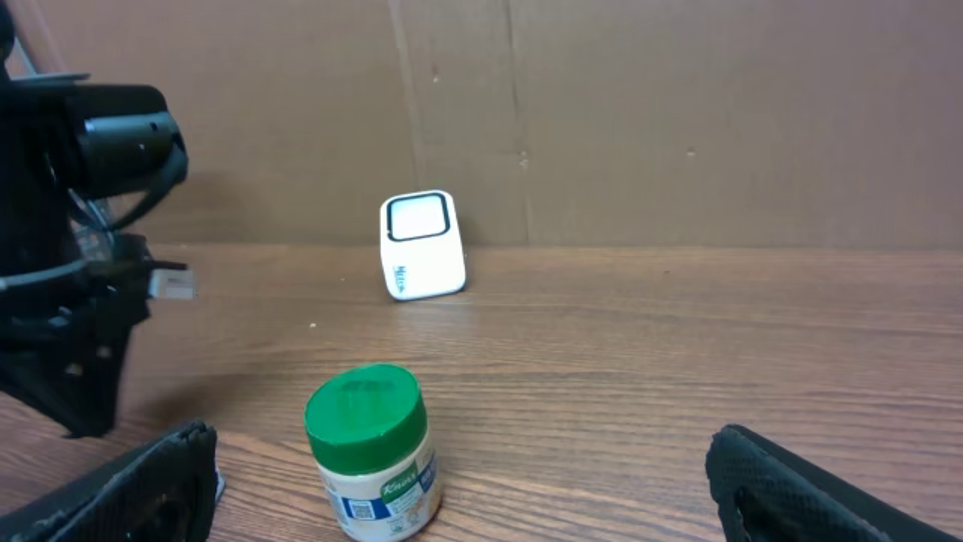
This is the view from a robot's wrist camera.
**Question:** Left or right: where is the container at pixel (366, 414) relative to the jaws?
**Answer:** left

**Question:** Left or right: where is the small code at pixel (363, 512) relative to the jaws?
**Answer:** left

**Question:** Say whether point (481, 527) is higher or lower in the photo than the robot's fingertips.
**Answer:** lower

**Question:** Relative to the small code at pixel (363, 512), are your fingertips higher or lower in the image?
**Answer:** higher

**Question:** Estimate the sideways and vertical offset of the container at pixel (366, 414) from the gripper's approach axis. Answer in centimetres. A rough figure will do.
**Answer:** left: 6 centimetres and down: 11 centimetres

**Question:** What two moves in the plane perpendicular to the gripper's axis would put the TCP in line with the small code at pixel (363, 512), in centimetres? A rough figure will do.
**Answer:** left: 6 centimetres and down: 15 centimetres

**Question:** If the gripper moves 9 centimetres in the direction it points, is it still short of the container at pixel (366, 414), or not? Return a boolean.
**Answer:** true

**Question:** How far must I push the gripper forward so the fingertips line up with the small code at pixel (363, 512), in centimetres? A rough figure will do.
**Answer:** about 11 centimetres

